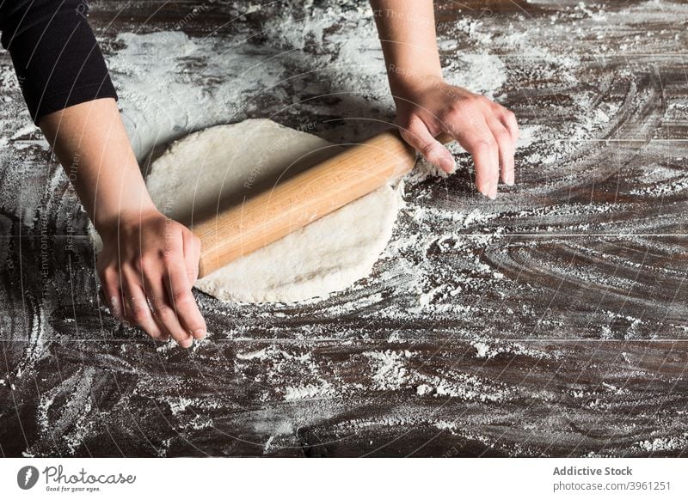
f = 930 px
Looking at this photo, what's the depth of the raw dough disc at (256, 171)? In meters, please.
1.012 metres.

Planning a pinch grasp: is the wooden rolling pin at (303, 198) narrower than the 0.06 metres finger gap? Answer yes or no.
Yes.

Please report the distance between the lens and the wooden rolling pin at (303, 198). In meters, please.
0.923 metres.

